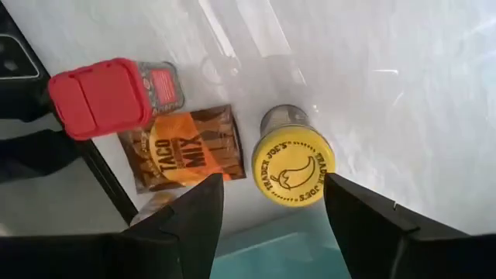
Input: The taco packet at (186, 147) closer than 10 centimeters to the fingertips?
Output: nope
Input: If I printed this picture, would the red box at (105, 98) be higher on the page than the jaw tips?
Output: yep
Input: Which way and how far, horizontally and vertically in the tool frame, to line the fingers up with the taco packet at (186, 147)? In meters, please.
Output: left 0.08 meters / down 0.04 meters
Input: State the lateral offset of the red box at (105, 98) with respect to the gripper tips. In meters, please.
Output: left 0.11 meters
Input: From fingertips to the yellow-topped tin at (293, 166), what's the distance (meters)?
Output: 0.04 meters
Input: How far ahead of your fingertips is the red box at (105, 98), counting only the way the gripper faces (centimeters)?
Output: 8 centimeters
